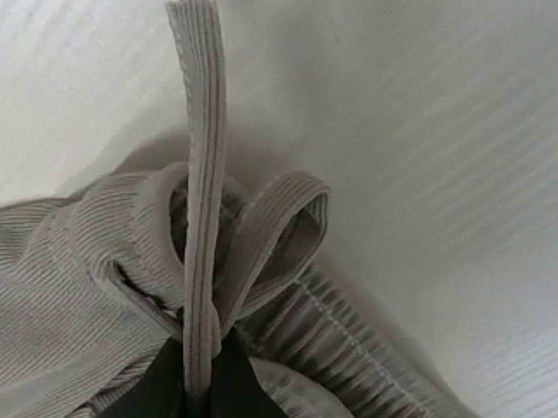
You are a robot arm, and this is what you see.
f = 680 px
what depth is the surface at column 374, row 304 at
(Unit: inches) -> 6.5 inches
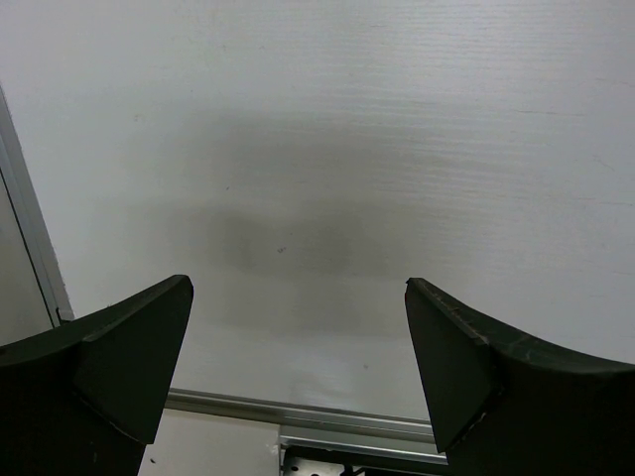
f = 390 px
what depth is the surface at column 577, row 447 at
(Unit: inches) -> 2.3 inches
